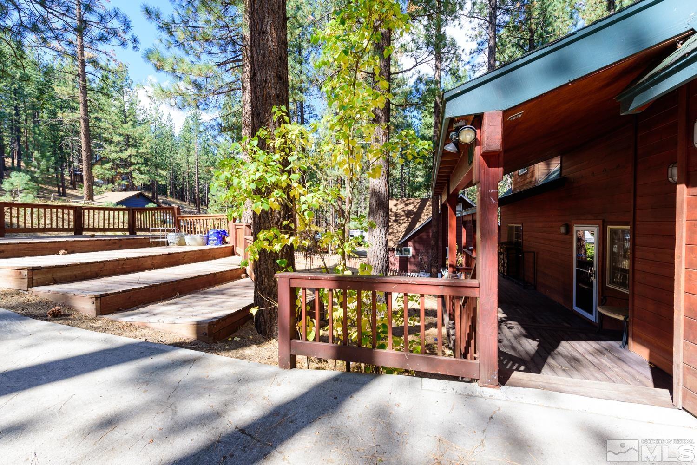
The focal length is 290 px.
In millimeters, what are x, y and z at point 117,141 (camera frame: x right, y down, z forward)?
(-21712, -8571, 26859)

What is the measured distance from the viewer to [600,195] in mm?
4668

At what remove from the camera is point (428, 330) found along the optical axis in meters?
5.91

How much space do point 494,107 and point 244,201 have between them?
2209 millimetres

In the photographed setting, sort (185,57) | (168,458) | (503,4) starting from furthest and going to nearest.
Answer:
(503,4) → (185,57) → (168,458)

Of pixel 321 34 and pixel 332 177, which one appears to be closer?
pixel 321 34

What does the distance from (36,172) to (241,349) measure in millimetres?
39082

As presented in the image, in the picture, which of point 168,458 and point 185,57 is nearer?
point 168,458

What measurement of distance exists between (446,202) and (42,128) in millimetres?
38643

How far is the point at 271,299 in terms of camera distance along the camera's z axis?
3.47 meters

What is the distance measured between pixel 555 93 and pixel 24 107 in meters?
47.0

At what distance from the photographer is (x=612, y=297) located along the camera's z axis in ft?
14.4

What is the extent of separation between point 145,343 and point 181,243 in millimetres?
6180

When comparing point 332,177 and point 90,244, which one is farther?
point 90,244

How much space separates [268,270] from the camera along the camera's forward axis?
346 cm

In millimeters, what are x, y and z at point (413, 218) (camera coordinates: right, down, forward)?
(4035, -890, 17641)

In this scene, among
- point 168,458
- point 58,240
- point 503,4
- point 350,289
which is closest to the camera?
point 168,458

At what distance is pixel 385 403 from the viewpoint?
2002mm

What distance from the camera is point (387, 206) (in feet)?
21.8

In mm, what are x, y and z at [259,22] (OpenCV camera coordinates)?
(-1031, -2441, 3324)

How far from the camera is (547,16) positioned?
35.4ft

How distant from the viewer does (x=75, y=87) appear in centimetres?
1494

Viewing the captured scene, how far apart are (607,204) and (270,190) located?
16.8 feet
